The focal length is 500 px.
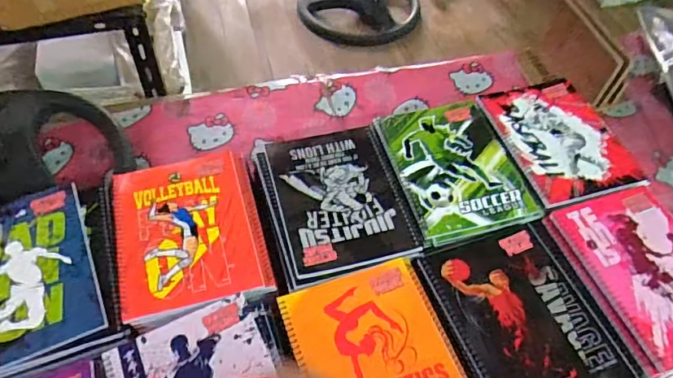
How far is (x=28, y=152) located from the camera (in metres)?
0.757

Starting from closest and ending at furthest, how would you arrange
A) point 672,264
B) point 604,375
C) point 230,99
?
point 604,375 < point 672,264 < point 230,99

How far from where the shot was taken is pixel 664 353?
0.500m

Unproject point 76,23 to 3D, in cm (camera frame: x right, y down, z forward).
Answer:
(-42.0, -26.8, 80.0)

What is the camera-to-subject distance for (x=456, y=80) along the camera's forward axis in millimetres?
955

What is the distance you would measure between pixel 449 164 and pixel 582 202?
16.6 centimetres

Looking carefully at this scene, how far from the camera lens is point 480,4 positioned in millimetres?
1608

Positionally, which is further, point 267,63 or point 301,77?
point 267,63

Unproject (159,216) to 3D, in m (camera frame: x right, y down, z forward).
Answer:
(-0.207, 0.033, 0.582)

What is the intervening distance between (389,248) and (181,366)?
0.829 ft

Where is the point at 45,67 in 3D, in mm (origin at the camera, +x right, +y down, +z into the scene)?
(-576, -241, 980)

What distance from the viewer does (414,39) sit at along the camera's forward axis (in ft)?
4.867

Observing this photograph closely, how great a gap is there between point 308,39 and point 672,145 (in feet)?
3.252

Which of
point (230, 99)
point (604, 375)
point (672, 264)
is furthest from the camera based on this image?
point (230, 99)

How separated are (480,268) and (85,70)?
2.806ft

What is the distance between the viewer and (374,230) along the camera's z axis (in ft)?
1.904

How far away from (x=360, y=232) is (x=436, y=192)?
0.111 metres

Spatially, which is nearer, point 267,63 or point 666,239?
point 666,239

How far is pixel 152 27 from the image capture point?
1.069 m

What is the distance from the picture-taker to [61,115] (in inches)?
34.40

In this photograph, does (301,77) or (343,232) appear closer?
(343,232)

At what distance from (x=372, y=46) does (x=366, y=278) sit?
1057 millimetres

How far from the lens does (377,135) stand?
660mm
